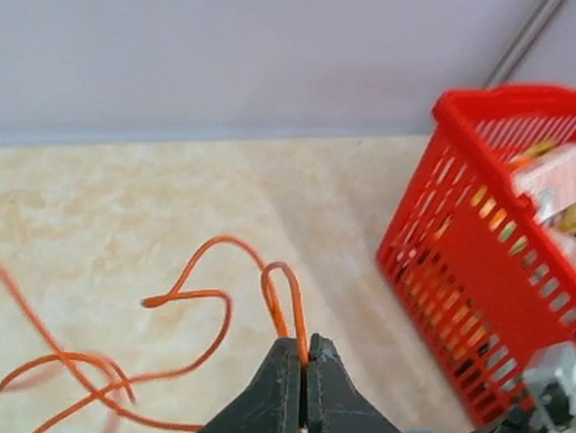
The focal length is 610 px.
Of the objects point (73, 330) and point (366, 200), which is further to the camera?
point (366, 200)

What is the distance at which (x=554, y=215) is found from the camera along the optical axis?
757 mm

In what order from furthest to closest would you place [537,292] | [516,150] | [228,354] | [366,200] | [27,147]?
[366,200]
[516,150]
[27,147]
[228,354]
[537,292]

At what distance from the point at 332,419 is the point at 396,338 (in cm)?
63.0

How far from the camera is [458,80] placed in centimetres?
96.9

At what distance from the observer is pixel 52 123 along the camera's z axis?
716 mm

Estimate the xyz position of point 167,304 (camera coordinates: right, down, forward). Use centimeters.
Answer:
(-12.4, 9.1, 62.2)

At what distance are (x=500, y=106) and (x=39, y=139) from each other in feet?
1.69

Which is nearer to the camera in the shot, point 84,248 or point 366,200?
point 84,248

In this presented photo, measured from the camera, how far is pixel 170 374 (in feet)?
1.87

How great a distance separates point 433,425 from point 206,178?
0.40 metres

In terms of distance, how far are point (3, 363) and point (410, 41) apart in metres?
0.65

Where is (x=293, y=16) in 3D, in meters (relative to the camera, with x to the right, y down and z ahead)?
(0.007, -0.234, 0.741)

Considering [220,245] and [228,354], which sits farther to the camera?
[220,245]

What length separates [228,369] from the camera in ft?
1.95

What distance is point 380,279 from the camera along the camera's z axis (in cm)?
75.3

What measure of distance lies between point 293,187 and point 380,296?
18.7cm

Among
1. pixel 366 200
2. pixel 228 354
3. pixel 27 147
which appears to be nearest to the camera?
pixel 228 354

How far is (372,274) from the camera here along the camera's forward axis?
75.4 centimetres

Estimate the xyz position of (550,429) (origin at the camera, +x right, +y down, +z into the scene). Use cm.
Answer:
(15.9, 12.8, 35.2)

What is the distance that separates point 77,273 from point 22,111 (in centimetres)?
20.4

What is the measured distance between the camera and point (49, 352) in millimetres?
545

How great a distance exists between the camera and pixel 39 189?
26.20 inches
